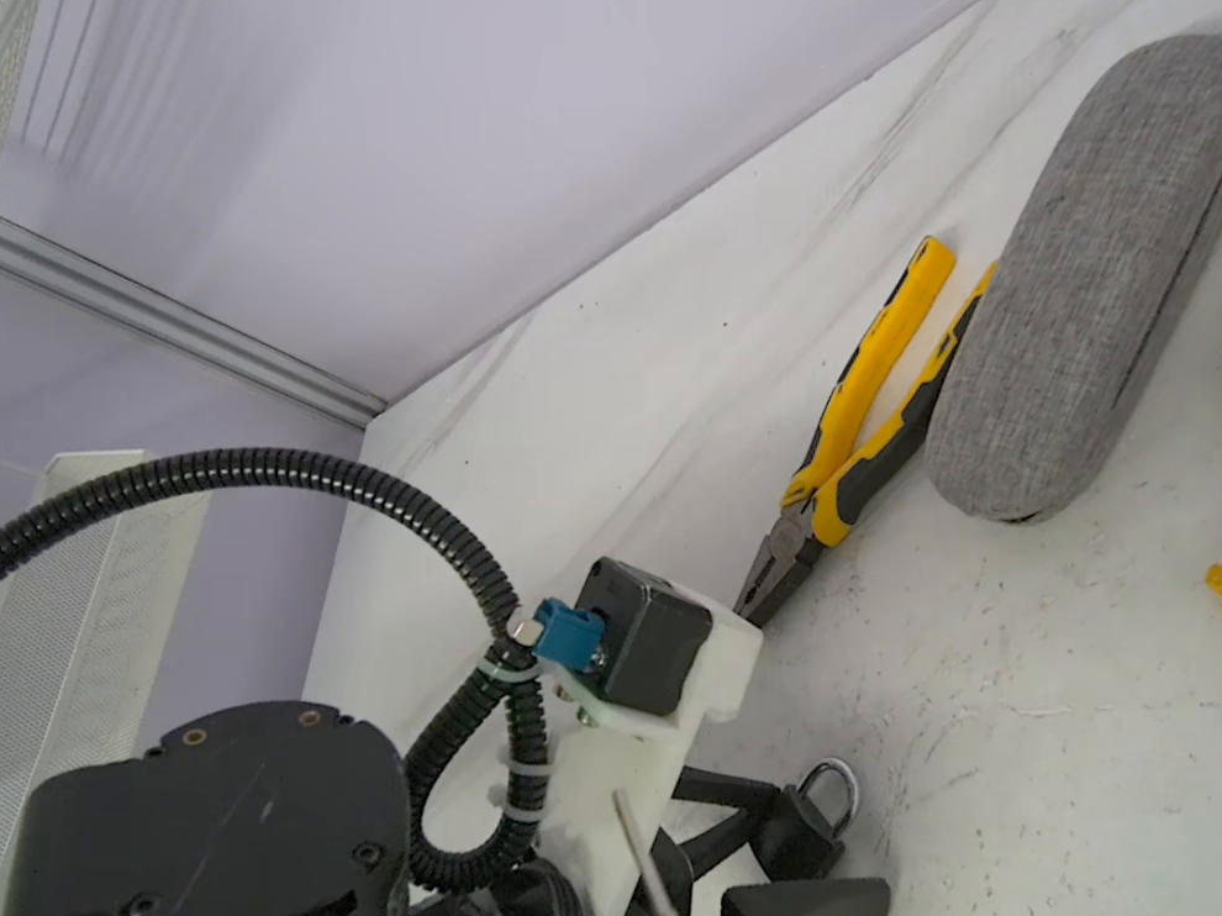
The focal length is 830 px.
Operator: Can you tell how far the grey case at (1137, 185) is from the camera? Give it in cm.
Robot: 26.2
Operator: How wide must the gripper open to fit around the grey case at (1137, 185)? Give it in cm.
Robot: 6.0
